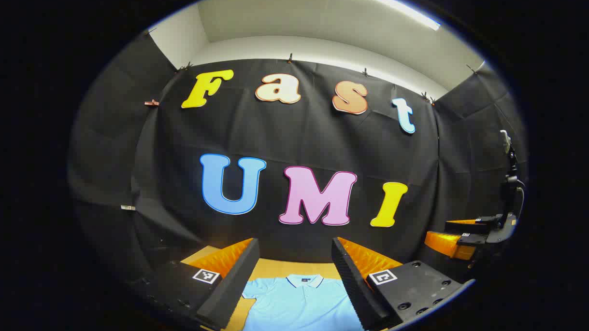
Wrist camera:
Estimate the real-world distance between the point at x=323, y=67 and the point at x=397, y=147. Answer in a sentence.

A straight line from the point at x=323, y=67 to the point at x=397, y=147 would be 0.722 meters long.

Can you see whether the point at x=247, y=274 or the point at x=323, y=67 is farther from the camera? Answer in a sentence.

Of the point at x=247, y=274 and the point at x=323, y=67, the camera is farther from the point at x=323, y=67.

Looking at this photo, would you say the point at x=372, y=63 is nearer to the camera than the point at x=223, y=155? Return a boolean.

false

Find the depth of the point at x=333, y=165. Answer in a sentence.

The point at x=333, y=165 lies at roughly 0.734 meters from the camera.

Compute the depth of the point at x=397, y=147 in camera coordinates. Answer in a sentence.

Looking through the camera, the point at x=397, y=147 is about 0.745 meters away.

